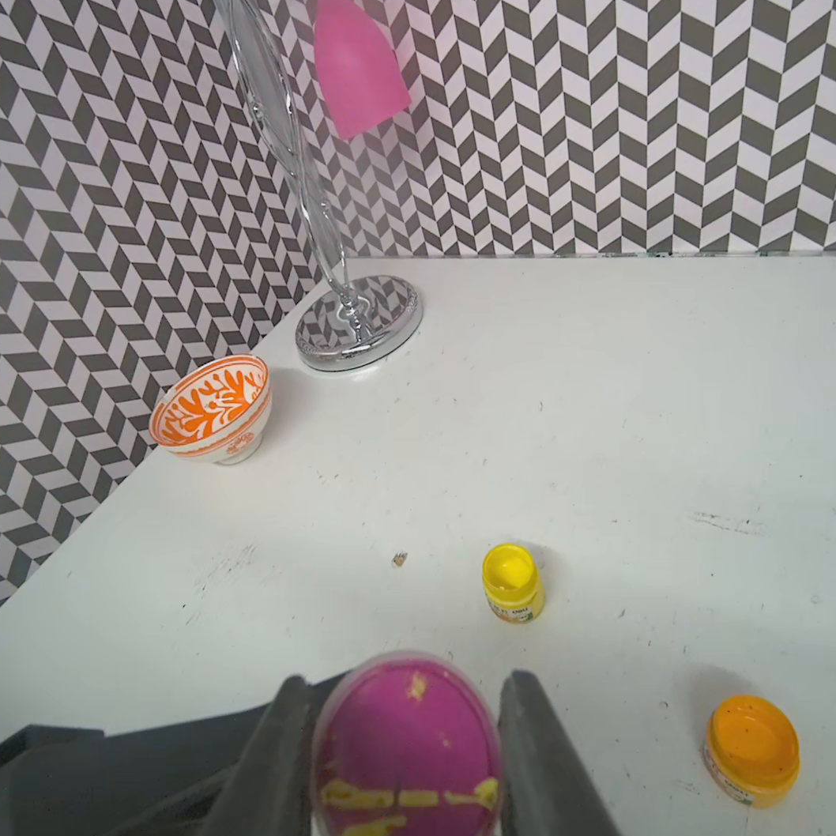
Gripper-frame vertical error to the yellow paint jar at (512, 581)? down: 13.3 centimeters
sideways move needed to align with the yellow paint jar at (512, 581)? right: 7.2 centimeters
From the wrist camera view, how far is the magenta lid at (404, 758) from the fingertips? 1.2 centimeters
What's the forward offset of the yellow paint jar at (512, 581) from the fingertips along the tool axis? 16.6 centimeters
